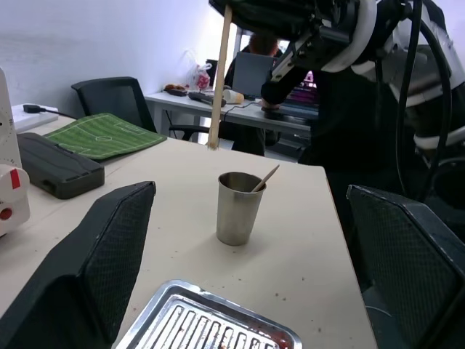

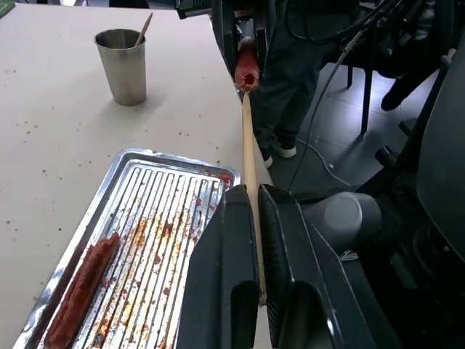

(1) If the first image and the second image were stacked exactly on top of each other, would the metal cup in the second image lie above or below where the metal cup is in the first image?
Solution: above
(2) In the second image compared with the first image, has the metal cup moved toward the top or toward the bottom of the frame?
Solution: toward the top
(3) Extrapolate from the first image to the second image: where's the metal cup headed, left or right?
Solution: left
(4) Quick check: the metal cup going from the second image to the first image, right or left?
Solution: right
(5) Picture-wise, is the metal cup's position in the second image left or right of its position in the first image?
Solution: left
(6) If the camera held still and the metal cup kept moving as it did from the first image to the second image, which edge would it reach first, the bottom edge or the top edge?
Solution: the top edge
